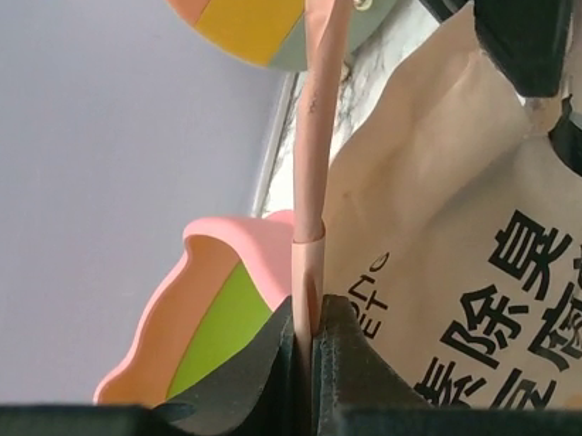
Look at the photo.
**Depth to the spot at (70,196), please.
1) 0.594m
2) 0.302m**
1) 0.594m

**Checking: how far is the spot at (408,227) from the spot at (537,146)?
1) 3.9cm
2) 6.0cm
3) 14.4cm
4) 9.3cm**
2) 6.0cm

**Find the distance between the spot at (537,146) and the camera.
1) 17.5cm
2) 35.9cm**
1) 17.5cm

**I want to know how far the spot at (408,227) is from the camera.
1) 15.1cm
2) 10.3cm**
1) 15.1cm

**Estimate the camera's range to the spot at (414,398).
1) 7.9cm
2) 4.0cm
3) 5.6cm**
1) 7.9cm

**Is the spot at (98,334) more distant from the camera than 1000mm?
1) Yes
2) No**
2) No

